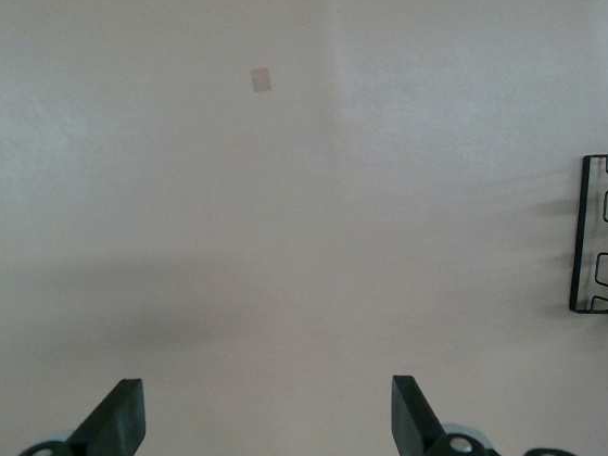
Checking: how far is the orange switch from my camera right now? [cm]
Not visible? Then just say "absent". absent
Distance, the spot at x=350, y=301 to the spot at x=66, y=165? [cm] They're about 43.1 cm apart.
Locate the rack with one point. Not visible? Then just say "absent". x=607, y=232
